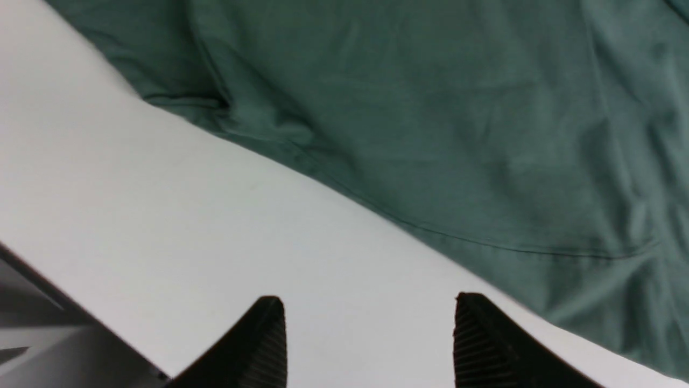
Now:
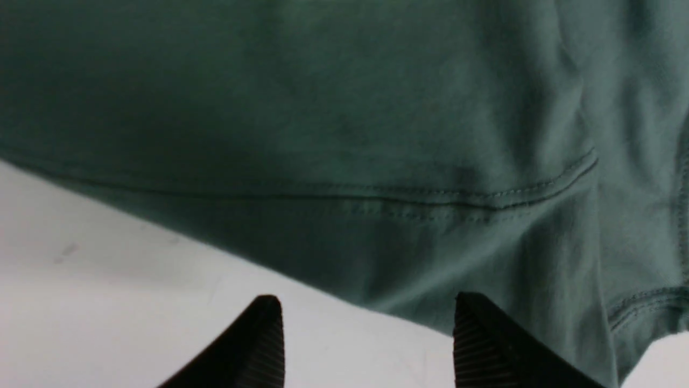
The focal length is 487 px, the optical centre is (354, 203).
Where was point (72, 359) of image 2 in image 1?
[377, 343]
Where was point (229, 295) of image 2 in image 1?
hidden
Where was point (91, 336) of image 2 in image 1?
[389, 329]
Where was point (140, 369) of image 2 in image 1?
[409, 354]
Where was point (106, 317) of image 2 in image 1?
[399, 318]
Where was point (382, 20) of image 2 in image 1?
[546, 169]
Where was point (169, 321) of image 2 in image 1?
[430, 324]
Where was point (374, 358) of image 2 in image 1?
hidden
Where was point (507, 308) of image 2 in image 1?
[623, 323]
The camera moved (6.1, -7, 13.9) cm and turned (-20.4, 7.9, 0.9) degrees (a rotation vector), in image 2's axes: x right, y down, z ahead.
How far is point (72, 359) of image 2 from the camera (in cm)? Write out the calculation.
In image 1: (377, 343)
Lens distortion: small
Corrected for the turn = (377, 343) rotated by (20.4, -7.9, -0.9) degrees = (310, 166)
Parallax in x = 310 − 72 = 238 px
Pixels from centre = 310 − 354 = -44 px
Depth = (focal length × move right − pixels from centre × move ahead) ÷ parallax = (487 × 6.1 − (-44) × 13.9) ÷ 238 = (2970.7 − (-611.6)) ÷ 238 = 3582.3 ÷ 238 = 15.1 cm
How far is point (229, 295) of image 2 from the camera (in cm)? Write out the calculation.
In image 1: hidden, so can't triangulate
Estimated depth ≈ 15.0 cm
